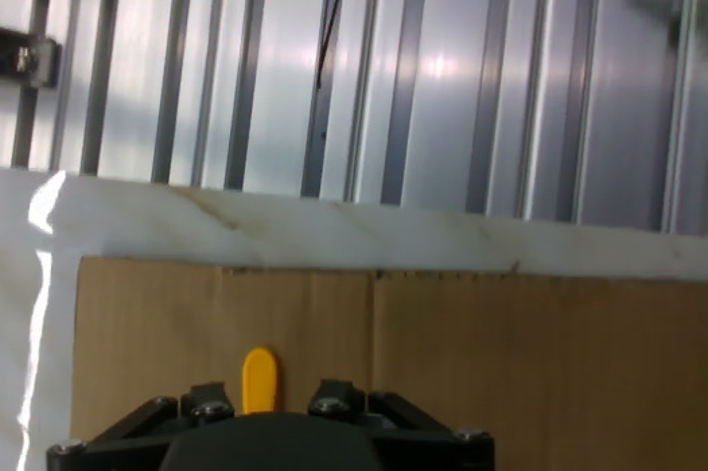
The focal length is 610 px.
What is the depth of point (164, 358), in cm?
30.1
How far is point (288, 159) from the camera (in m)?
0.31
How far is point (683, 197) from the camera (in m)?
0.28
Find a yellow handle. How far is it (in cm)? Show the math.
Location: (260, 364)
Opposite edges: (242, 380), (276, 380)
Size in the image = 276 - 242 = 34 px
Real size ~ 1.6 cm
Depth = focal length * real size / size in the image = 610 * 1.6 / 34 = 28.7 cm
